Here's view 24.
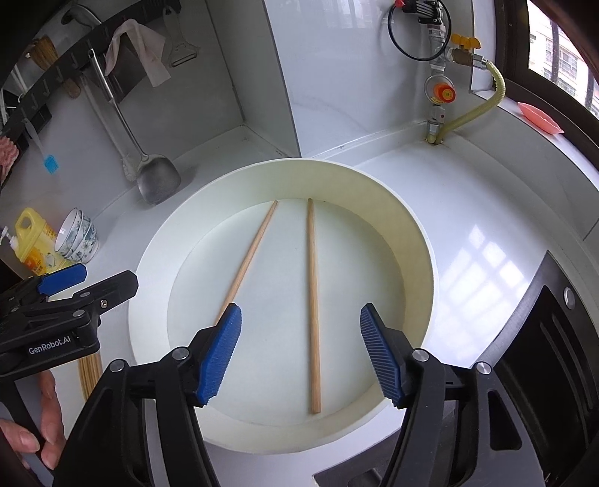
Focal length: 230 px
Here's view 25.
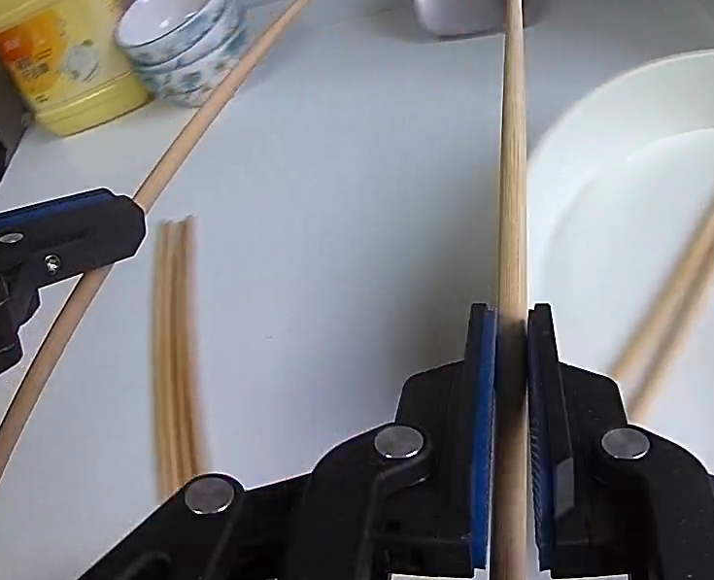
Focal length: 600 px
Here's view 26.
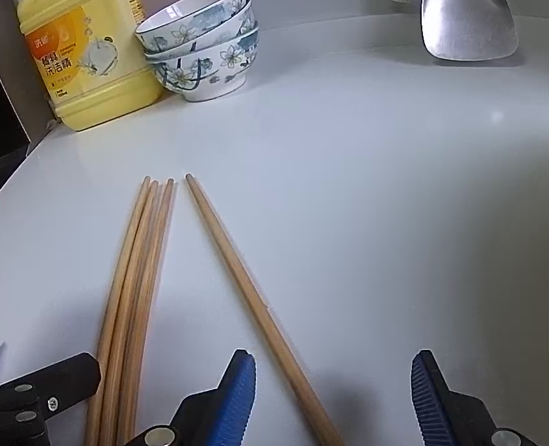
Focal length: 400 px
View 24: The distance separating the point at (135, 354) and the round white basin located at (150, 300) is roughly 77 mm.
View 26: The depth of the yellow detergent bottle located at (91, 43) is 362 mm.
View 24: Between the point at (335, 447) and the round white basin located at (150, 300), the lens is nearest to the point at (335, 447).
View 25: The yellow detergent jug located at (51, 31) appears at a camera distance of 471 mm.
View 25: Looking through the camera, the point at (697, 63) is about 296 mm away.
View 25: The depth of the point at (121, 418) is 365 mm.
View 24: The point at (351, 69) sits 237 mm from the camera.
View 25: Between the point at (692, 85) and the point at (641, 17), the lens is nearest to the point at (692, 85).
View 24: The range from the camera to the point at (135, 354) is 151 mm.
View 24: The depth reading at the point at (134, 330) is 171 mm.
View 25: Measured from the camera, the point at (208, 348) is 378 mm away.
